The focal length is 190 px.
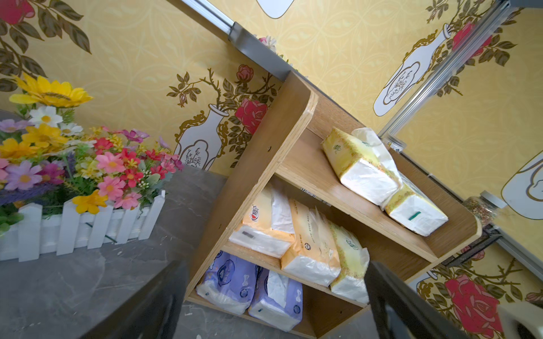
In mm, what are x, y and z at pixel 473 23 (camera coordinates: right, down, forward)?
(718, -472, 674)

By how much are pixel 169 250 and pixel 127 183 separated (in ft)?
0.617

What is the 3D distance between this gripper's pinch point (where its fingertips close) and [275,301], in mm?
315

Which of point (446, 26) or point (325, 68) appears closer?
point (325, 68)

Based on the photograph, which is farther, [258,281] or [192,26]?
[192,26]

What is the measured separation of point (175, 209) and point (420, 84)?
3.190ft

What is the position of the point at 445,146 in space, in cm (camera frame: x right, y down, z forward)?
(61.1, -6.1, 67.2)

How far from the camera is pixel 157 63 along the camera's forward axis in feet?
1.530

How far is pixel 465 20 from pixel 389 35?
12.30 inches

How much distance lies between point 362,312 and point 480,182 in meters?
0.545

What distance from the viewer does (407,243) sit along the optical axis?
0.280 meters

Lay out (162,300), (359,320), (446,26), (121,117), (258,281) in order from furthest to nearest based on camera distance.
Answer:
(446,26) → (359,320) → (121,117) → (258,281) → (162,300)

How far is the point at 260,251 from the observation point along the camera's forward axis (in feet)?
0.988

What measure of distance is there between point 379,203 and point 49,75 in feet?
2.355

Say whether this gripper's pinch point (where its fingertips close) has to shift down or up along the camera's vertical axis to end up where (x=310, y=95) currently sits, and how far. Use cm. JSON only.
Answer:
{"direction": "up", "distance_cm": 11.6}

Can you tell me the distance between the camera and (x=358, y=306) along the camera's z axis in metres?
0.373

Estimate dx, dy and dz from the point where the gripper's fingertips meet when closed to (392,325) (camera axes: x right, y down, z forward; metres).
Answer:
(0.049, 0.012, -0.017)

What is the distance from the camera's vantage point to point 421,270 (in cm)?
31.1

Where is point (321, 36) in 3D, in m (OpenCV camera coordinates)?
(0.139, -0.346, 0.546)

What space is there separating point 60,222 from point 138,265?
0.450 ft

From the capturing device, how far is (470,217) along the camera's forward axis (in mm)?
287

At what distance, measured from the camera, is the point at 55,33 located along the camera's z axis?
0.383 meters

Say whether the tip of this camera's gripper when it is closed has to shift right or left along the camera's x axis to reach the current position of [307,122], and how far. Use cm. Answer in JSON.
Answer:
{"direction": "right", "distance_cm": 3.5}

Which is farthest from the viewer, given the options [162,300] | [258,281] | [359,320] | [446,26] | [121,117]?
[446,26]

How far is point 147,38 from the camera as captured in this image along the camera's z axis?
43.2 centimetres

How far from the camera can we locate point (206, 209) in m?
0.533

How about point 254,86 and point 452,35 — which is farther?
point 452,35
